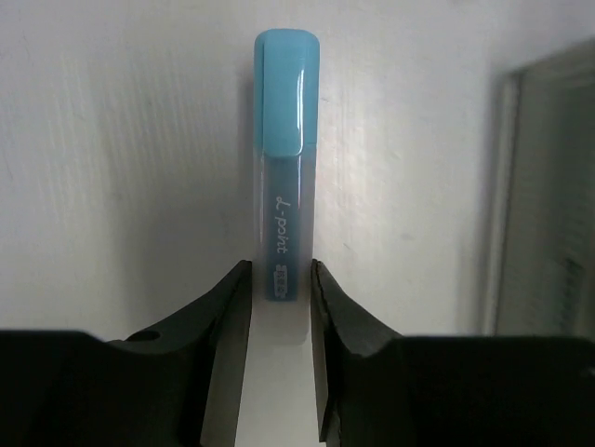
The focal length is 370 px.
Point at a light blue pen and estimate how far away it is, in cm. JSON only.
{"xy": [285, 53], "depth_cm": 12.3}
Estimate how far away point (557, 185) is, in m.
0.153
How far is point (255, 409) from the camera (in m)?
0.204
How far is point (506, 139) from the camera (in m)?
0.183
